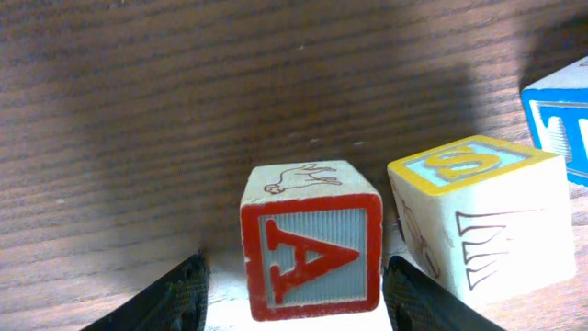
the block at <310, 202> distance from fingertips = 43 millimetres
